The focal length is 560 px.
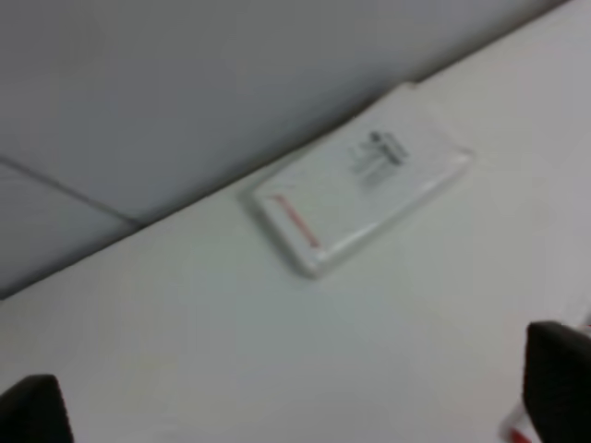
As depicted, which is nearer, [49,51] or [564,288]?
[49,51]

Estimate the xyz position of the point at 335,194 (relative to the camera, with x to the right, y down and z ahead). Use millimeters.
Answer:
(29, -17, 392)

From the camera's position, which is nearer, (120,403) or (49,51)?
(49,51)

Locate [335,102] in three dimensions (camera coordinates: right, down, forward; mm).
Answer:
(31, -86, 416)

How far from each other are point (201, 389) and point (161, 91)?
217mm

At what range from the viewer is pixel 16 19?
207mm

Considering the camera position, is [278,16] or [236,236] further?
[236,236]

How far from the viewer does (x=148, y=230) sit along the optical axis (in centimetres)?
43.6

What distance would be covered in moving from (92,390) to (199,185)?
16.8cm

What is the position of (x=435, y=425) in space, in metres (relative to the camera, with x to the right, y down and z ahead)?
(0.096, 0.140, 0.384)

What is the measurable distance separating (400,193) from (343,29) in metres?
0.119

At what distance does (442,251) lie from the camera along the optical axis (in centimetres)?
41.0

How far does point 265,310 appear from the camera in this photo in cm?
41.1

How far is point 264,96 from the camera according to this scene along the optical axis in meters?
0.354

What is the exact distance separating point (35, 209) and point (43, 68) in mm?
130

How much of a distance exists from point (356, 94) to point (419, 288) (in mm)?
151

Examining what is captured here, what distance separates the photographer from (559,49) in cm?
44.2

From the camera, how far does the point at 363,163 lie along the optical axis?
15.54 inches

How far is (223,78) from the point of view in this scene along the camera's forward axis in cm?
31.1

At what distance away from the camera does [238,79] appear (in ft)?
1.050

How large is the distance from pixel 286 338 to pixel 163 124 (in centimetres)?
17.7
